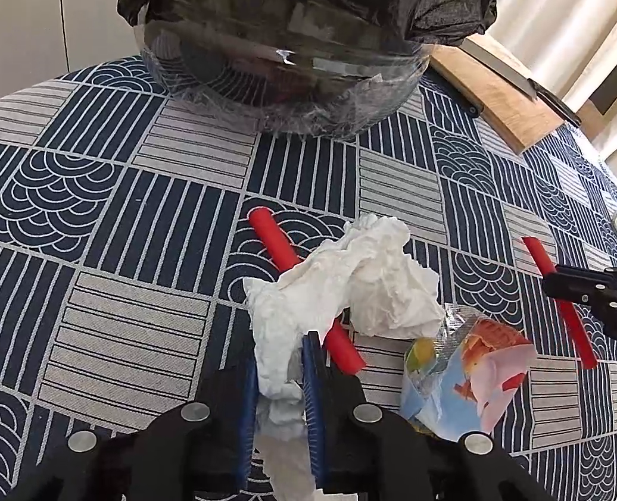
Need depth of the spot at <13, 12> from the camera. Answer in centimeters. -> 66.1 centimeters
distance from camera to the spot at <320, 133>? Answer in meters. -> 0.252 meters
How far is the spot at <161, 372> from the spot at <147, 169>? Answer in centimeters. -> 12.4 centimeters
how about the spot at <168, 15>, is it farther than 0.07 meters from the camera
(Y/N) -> Y
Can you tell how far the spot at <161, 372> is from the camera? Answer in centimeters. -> 15.5 centimeters
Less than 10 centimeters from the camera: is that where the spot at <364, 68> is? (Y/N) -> N
